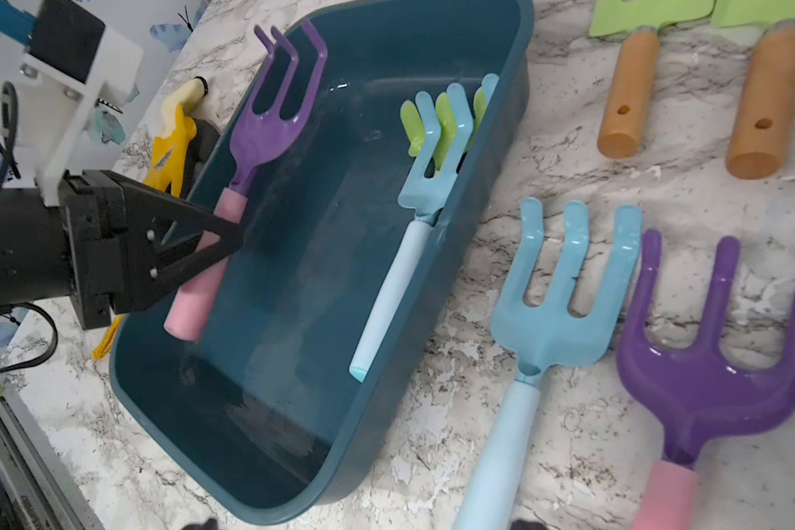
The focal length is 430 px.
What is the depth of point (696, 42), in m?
0.274
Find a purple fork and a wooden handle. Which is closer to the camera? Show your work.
Purple fork: at (263, 133), depth ≈ 29.9 cm
Wooden handle: at (780, 53), depth ≈ 22.6 cm
Compare the depths: 22.6 < 29.9
Closer to the camera: wooden handle
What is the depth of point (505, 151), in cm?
29.1
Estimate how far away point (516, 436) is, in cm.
22.8
